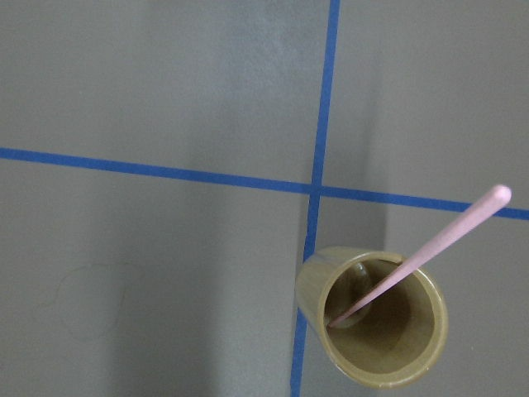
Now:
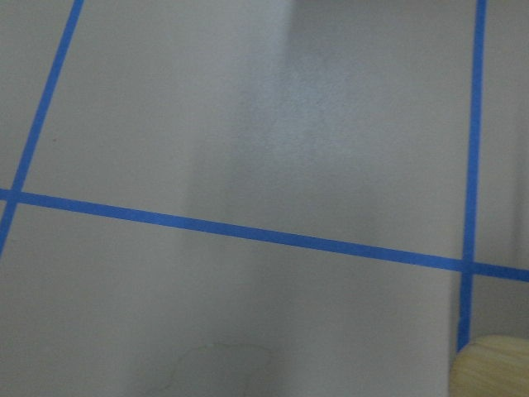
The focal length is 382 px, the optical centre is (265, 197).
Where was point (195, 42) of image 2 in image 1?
out of view
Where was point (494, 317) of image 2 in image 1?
[336, 231]
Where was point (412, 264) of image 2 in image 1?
[268, 189]
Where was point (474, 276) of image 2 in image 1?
[321, 198]
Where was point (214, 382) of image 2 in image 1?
[94, 296]
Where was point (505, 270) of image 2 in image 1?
[347, 191]
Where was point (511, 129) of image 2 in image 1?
[362, 65]
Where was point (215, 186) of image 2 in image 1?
[89, 126]
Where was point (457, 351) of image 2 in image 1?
[303, 261]
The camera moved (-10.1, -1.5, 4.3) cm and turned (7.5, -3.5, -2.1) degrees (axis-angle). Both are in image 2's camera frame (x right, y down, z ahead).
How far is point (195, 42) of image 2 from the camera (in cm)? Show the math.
In image 1: out of view, so can't triangulate
Depth ≈ 37.4 cm
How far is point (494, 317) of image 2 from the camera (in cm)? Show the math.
In image 1: (336, 231)
Lens distortion: small
Without the rotation = (336, 231) rotated by (-7.5, 3.5, 2.1) degrees = (360, 286)
Parallax in x = 360 − 494 = -134 px
Pixels from centre = 360 − 265 = 95 px
Depth = (focal length × move right − pixels from centre × move ahead) / parallax = (382 × (-10.1) − 95 × 4.3) / (-134) = (-3858.2 − 408.5) / (-134) = -4266.7 / (-134) = 31.8 cm
